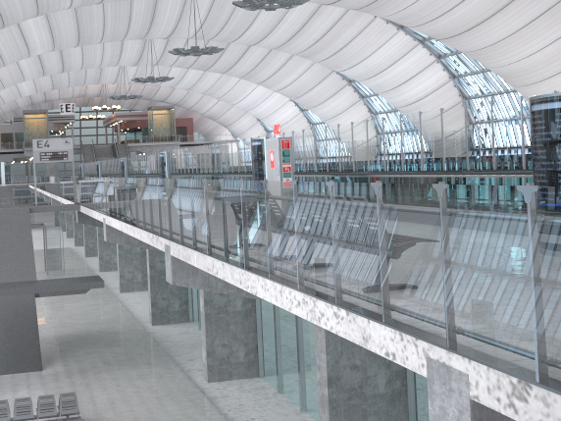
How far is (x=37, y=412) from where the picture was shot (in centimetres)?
2074

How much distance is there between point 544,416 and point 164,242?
1130 cm

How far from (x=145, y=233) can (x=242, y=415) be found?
6.87m

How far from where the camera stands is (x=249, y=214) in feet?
32.6

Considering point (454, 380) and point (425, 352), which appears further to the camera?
point (425, 352)

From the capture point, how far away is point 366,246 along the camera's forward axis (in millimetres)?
6806

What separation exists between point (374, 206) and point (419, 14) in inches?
1991

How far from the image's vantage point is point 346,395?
1605 centimetres

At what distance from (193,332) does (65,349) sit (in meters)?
5.13

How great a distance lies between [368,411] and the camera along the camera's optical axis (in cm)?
1619

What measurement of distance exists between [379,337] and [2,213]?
27014 millimetres

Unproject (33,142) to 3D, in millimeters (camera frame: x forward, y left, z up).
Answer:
(33323, 9611, 2627)

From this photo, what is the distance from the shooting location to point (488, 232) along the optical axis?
201 inches

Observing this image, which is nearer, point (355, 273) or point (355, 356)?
point (355, 273)

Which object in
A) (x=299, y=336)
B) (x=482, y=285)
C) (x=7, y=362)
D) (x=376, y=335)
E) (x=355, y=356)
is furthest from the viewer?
(x=7, y=362)

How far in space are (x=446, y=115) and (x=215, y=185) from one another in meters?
8.15

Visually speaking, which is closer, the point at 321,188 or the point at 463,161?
the point at 321,188

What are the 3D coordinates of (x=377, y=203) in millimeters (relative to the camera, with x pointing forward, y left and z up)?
(6559, -718, 54)

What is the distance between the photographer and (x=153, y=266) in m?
35.0

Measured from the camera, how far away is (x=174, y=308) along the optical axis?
35.3m

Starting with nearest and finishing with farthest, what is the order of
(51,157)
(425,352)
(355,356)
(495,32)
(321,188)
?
(425,352) < (321,188) < (355,356) < (51,157) < (495,32)

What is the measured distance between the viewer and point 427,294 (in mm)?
5891

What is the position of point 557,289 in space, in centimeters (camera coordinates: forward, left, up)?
(452, -140, -39)
